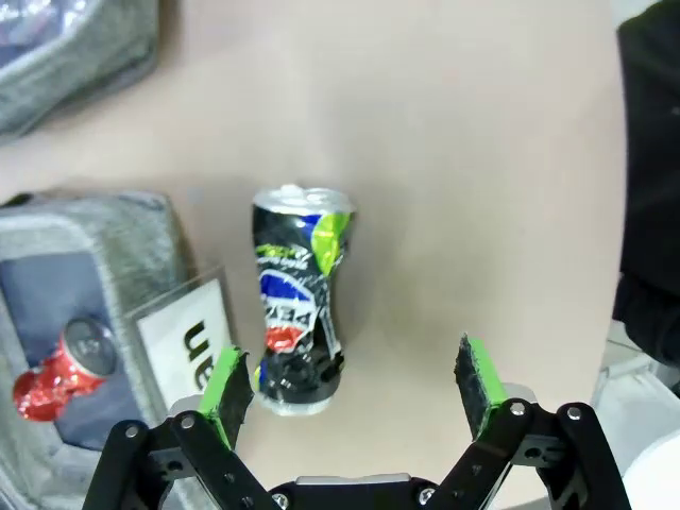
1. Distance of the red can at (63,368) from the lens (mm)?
Around 219mm.
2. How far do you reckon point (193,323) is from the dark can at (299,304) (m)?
Around 0.072m.
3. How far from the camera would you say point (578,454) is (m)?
Around 0.079m.
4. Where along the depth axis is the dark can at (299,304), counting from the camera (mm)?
Around 209mm.
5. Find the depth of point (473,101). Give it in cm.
Around 22.4cm.
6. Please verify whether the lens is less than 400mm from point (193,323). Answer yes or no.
Yes.
